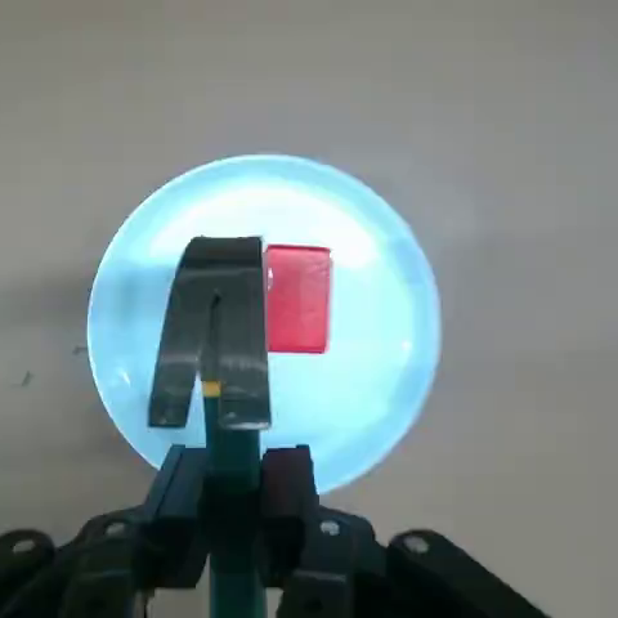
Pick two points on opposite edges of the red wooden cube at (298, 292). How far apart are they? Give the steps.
Real size ≈ 5.1 cm
Endpoints: (298, 245), (298, 353)
Size in pixels = 353 − 245 = 108 px
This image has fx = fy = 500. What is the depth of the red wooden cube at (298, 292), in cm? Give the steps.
Depth = focal length × real size ÷ size in pixels = 500 × 5.1 ÷ 108 = 23.6 cm
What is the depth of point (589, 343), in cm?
29.8
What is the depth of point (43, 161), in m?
0.270
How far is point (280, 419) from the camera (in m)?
0.287
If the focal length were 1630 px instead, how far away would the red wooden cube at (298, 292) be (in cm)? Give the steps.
Depth = focal length × real size ÷ size in pixels = 1630 × 5.1 ÷ 108 = 77.0 cm
